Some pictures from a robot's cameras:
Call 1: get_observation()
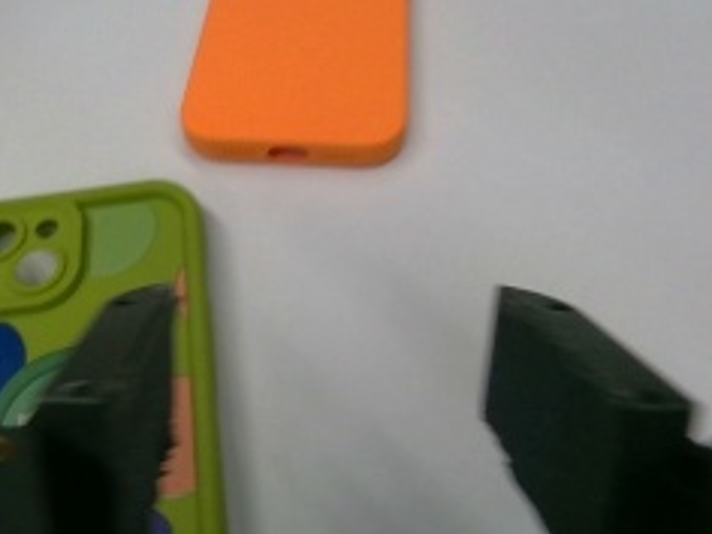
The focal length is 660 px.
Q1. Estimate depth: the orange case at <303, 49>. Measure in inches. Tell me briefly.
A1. Maybe 9 inches.

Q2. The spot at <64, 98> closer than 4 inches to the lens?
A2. nope

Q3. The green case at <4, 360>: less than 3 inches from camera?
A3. nope

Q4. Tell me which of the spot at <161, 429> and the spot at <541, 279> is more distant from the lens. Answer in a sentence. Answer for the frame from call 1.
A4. It's the spot at <541, 279>.

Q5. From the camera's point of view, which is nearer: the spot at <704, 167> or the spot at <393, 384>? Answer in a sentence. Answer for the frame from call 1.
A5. The spot at <393, 384> sits closer.

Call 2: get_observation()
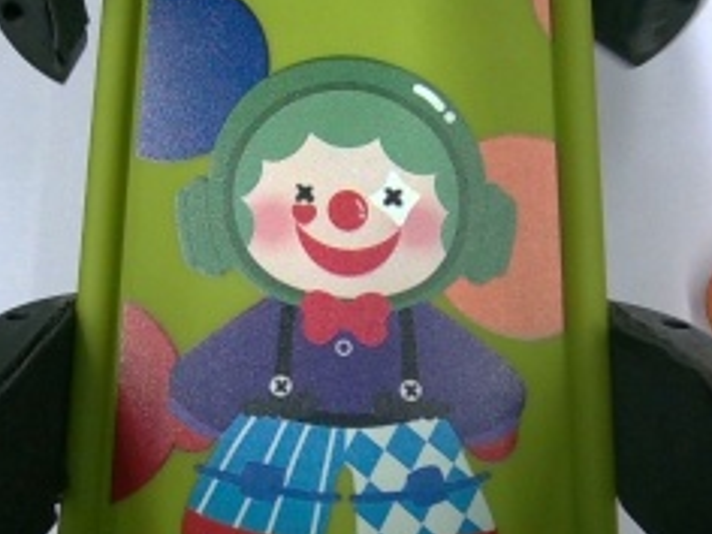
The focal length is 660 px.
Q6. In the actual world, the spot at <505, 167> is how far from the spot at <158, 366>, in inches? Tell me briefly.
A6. Looks like 2 inches.

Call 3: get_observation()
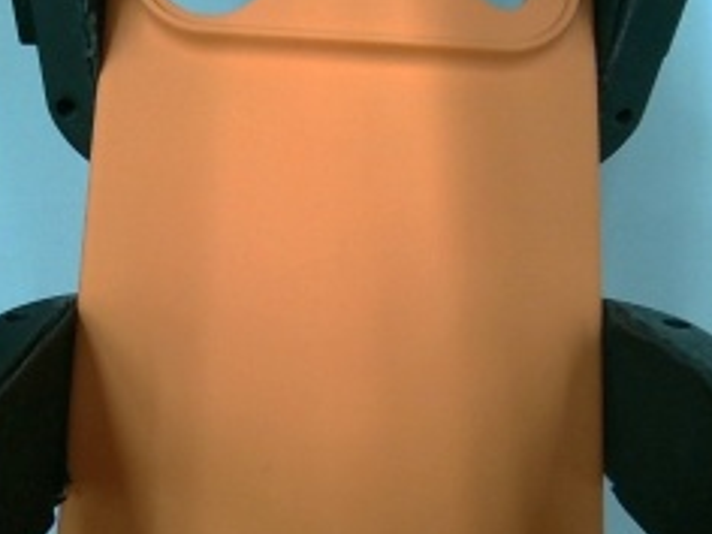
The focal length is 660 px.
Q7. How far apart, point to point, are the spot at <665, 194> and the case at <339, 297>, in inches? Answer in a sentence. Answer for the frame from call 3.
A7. That's roughly 6 inches.

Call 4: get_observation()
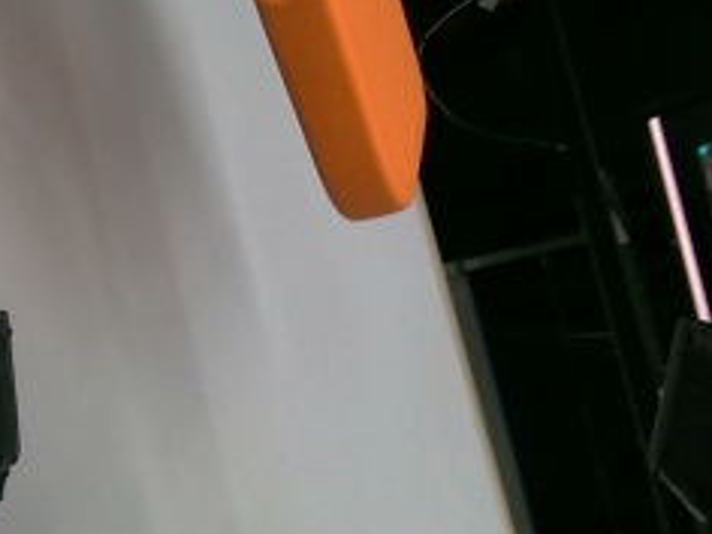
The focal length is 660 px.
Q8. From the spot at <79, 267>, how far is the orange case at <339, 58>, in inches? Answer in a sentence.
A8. I'd say 4 inches.

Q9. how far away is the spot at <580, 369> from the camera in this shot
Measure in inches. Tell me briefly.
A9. Estimated at 70 inches.

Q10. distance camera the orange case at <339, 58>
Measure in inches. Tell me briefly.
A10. Close to 4 inches.

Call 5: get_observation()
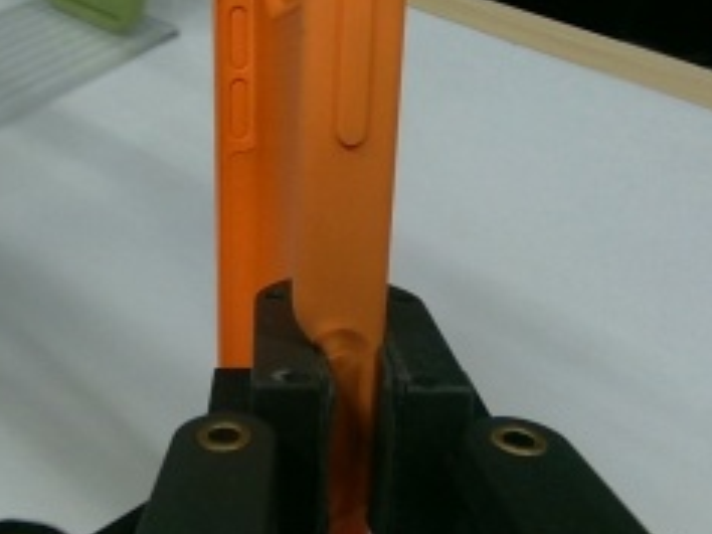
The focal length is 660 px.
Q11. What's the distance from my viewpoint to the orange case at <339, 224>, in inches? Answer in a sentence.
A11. Its depth is about 3 inches.

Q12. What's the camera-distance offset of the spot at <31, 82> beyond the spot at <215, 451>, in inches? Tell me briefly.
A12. 10 inches more distance.

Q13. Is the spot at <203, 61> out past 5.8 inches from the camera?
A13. yep

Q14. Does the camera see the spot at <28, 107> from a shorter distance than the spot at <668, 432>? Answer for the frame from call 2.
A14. nope

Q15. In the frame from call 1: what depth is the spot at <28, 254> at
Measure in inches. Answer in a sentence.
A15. That's 7 inches.

